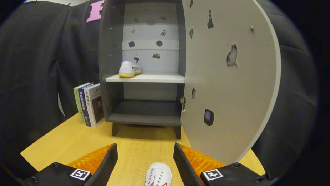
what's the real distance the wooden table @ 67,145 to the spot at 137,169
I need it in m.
approx. 0.345 m
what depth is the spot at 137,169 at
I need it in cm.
approx. 30.1 cm
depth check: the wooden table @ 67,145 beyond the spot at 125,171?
yes
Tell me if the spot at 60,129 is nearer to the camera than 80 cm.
yes
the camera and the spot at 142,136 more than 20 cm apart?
yes
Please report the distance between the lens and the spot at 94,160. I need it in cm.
approx. 7.9 cm
